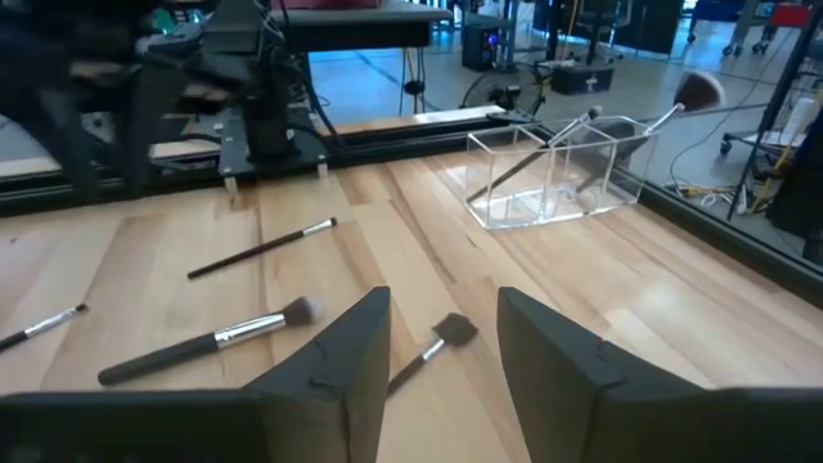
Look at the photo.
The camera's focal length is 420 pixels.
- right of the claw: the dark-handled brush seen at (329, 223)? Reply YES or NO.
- NO
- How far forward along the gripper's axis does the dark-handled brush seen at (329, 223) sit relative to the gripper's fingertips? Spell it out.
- thirty centimetres
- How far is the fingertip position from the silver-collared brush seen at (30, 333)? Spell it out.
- thirty-four centimetres
